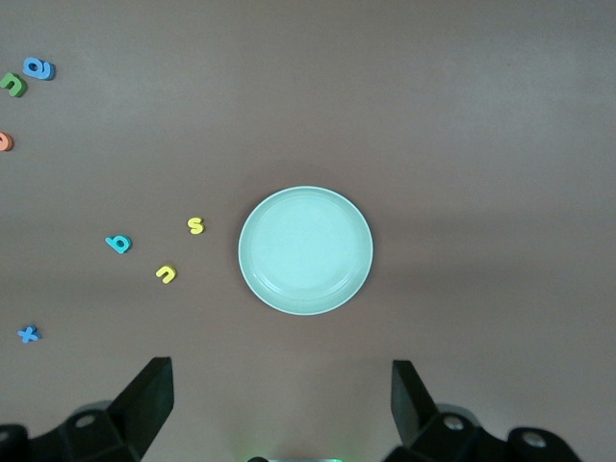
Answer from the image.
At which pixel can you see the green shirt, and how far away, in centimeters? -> This image doesn't seem to have a green shirt in it.
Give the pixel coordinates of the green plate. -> (305, 250)
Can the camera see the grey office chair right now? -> No.
